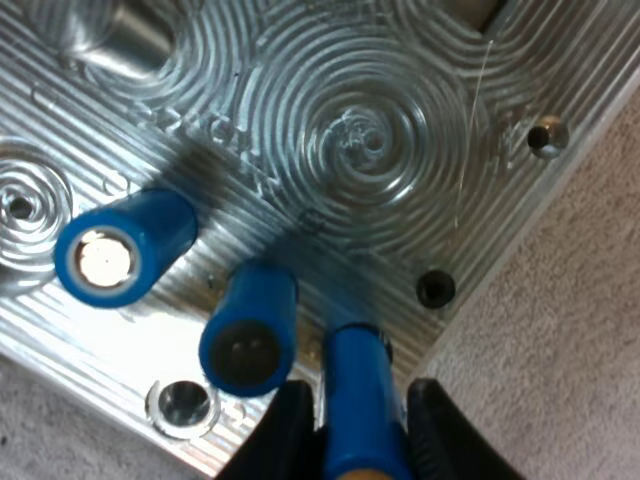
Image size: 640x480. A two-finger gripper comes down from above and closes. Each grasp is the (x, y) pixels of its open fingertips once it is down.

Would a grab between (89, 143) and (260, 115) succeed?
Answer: No

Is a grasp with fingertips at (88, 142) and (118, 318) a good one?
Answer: Yes

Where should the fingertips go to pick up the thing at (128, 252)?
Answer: [[89, 324], [193, 133]]

